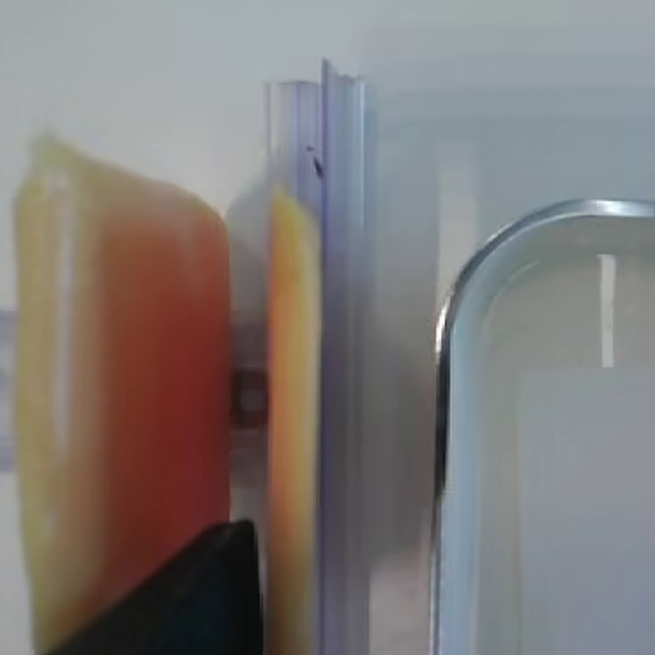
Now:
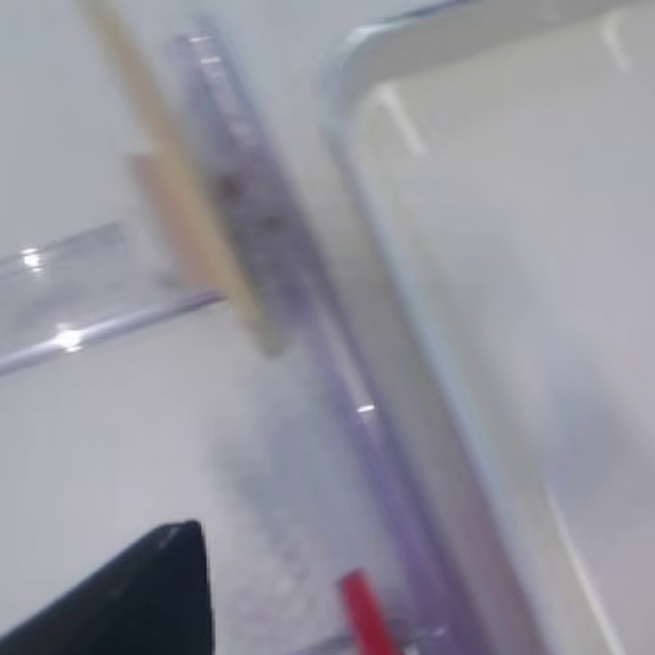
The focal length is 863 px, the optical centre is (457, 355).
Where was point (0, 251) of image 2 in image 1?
out of view
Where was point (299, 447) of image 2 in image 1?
out of view
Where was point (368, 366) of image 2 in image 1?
[327, 621]
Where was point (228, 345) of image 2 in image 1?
hidden
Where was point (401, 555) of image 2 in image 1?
out of view
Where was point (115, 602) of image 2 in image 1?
on the gripper
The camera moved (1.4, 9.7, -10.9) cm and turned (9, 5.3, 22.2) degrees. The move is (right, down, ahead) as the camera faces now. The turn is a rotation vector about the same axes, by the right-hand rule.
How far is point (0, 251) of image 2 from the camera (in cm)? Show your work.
In image 1: out of view, so can't triangulate
Depth ≈ 27.5 cm
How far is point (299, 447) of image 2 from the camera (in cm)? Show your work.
In image 1: out of view, so can't triangulate
Depth ≈ 28.9 cm
